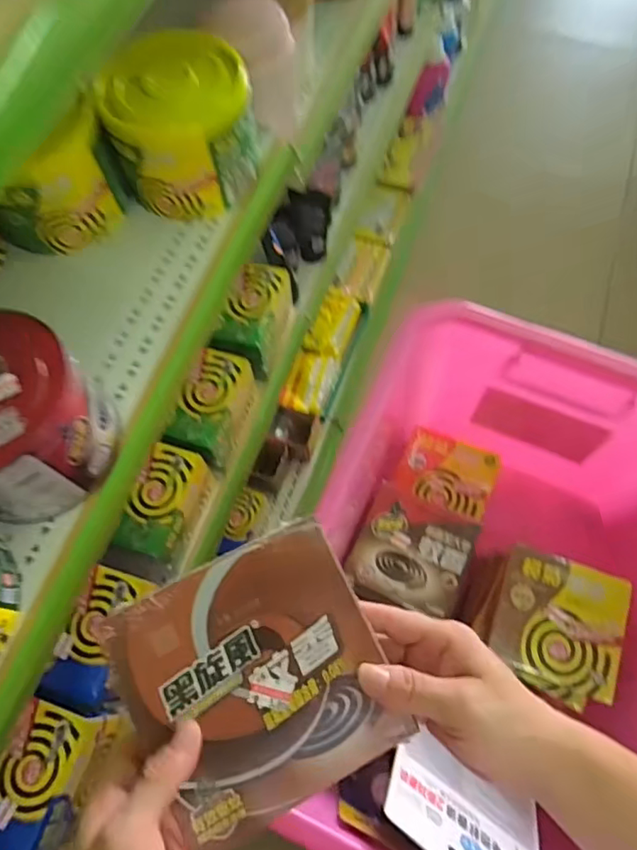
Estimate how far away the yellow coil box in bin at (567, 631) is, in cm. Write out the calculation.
Edges: (581, 564), (550, 701)
True size ≈ 15.5 cm
Size in the image = √((581 − 550)² + (701 − 564)²) = 140 px
Focal length ≈ 570 px
Depth = focal length × true size ÷ size in the image = 570 × 15.5 ÷ 140 = 63.1 cm
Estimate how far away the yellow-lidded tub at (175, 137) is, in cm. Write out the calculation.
Edges: (175, 29), (177, 220)
True size ≈ 18.0 cm
Size in the image = √((177 − 175)² + (220 − 29)²) = 191 px
Depth = focal length × true size ÷ size in the image = 570 × 18.0 ÷ 191 = 53.7 cm
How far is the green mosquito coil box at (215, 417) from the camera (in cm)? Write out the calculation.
Edges: (235, 355), (192, 451)
True size ≈ 14.4 cm
Size in the image = √((235 − 192)² + (451 − 355)²) = 105 px
Depth = focal length × true size ÷ size in the image = 570 × 14.4 ÷ 105 = 78.2 cm
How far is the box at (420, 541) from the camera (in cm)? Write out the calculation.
Edges: (357, 535), (463, 583)
True size ≈ 14.7 cm
Size in the image = √((463 − 357)² + (583 − 535)²) = 116 px
Depth = focal length × true size ÷ size in the image = 570 × 14.7 ÷ 116 = 72.2 cm
